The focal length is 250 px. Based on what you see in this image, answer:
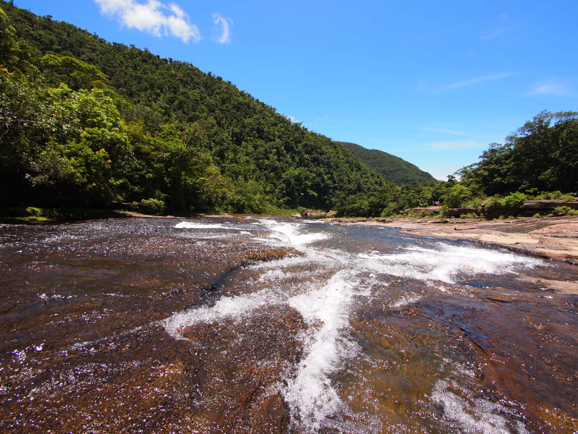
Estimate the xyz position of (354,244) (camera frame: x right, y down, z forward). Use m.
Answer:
(3.08, 1.31, 11.55)

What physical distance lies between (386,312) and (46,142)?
20.2m

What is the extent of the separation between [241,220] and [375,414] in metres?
20.5

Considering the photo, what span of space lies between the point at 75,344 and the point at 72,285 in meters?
2.34

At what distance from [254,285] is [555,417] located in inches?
192

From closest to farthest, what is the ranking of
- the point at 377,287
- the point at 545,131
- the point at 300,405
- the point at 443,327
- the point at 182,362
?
the point at 300,405 → the point at 182,362 → the point at 443,327 → the point at 377,287 → the point at 545,131

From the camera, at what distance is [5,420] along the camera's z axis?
7.40 ft

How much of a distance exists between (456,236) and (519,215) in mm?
11577

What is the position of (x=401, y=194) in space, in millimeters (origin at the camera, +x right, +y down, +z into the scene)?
(22105, -4450, 47835)

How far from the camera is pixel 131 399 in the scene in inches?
102

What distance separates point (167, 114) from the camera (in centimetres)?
7309

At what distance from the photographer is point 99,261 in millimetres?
6761

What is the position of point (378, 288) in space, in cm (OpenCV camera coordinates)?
(217, 173, 593)

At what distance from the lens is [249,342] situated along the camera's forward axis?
3737 mm

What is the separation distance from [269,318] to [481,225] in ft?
68.7

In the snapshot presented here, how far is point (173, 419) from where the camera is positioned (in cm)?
241

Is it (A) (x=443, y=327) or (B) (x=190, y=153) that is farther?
(B) (x=190, y=153)

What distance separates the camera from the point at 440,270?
7520 mm

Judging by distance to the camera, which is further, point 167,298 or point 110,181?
point 110,181

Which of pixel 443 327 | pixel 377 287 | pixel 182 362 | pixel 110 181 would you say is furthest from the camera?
pixel 110 181

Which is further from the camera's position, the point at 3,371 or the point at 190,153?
the point at 190,153

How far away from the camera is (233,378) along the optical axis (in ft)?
9.90

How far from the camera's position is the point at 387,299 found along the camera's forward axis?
536 cm
